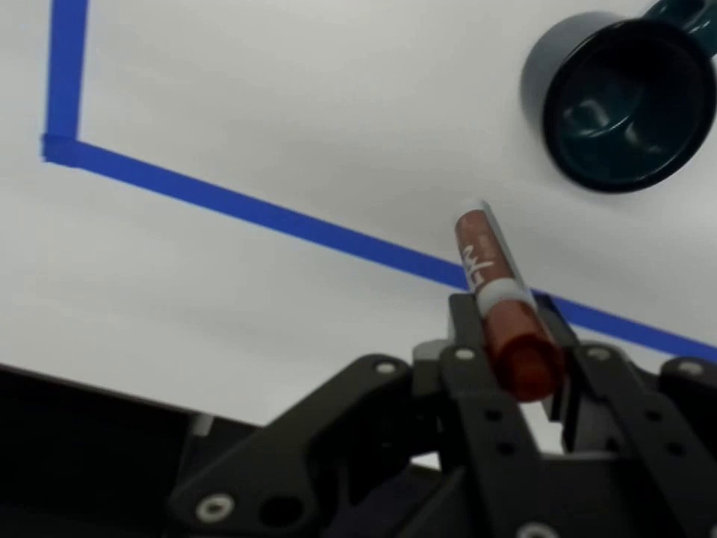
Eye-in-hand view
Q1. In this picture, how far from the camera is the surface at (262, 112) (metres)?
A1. ~0.420 metres

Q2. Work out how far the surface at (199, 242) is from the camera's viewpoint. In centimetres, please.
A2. ~48.5 centimetres

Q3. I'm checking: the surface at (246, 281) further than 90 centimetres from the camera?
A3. no

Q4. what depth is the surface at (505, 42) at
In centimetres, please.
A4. ~37.9 centimetres

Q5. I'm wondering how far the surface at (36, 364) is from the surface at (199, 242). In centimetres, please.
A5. ~23.8 centimetres

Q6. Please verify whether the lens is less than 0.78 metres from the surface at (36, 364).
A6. yes

